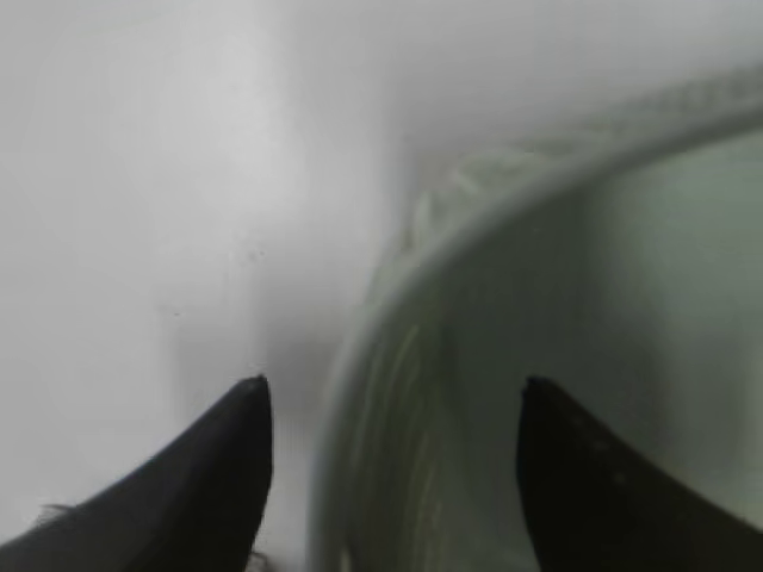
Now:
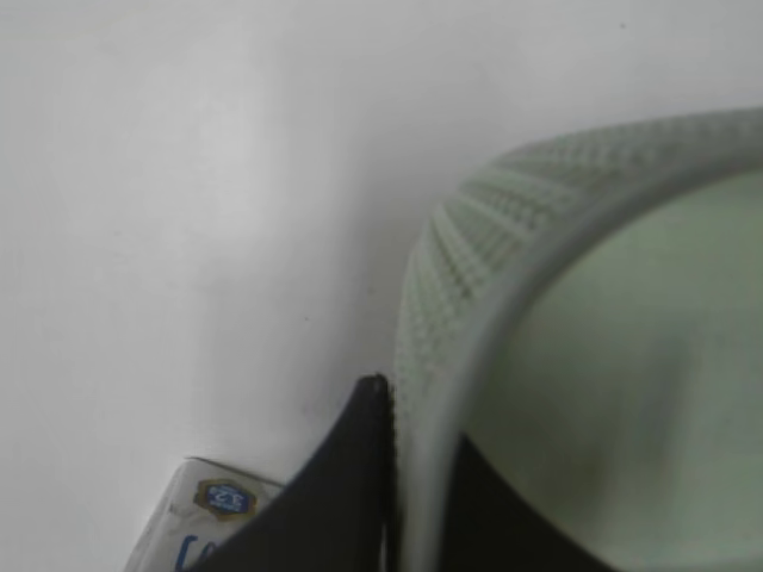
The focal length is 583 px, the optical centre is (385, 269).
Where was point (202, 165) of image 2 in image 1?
out of view
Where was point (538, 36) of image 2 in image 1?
out of view
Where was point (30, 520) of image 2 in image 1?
out of view
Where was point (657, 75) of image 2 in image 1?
out of view
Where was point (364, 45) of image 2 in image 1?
out of view
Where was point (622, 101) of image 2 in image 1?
out of view
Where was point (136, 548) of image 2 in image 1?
out of view
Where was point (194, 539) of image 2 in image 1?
out of view
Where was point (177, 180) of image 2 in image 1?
out of view
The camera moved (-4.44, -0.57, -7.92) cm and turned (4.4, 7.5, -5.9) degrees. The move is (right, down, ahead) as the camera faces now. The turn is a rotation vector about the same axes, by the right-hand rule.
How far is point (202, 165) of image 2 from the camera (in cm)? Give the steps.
Match in image 1: out of view, so can't triangulate
Estimated depth: about 20.1 cm
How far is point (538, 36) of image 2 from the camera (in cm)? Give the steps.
Match in image 1: out of view, so can't triangulate
Estimated depth: about 20.4 cm
